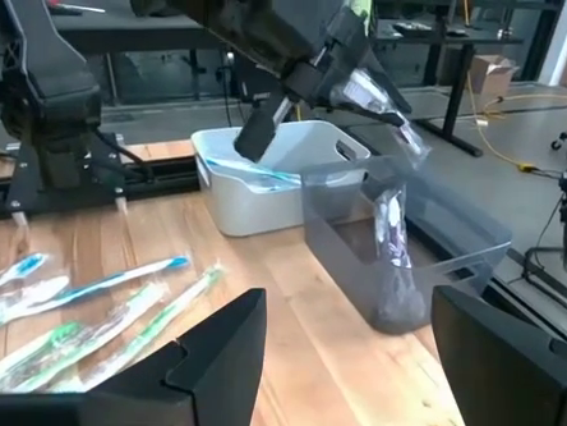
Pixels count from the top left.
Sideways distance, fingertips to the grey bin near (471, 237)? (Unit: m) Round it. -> Approximately 0.15 m to the right.
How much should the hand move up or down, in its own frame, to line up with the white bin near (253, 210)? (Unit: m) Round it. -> It's 0.09 m down in the gripper's frame.
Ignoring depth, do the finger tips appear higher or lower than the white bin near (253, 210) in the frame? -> The finger tips are lower in the frame.
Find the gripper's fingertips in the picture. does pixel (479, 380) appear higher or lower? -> In the picture, pixel (479, 380) appears lower than the gripper's fingertips.
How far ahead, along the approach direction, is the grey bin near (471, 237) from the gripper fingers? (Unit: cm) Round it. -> Something like 29 cm.
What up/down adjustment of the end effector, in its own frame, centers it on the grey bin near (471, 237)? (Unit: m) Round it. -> Shift 0.10 m down.
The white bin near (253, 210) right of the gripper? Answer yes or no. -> no
